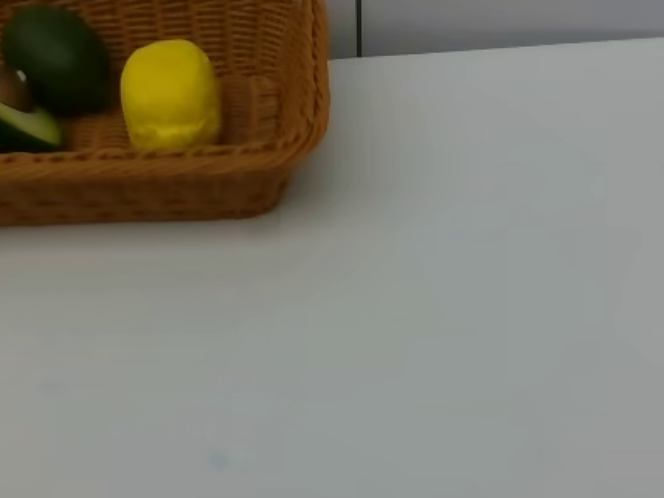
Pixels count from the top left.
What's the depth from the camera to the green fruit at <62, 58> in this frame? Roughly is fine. 59 cm
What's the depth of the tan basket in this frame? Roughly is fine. 64 cm
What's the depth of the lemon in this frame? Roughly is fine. 54 cm
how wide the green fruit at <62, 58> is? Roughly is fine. 5 cm
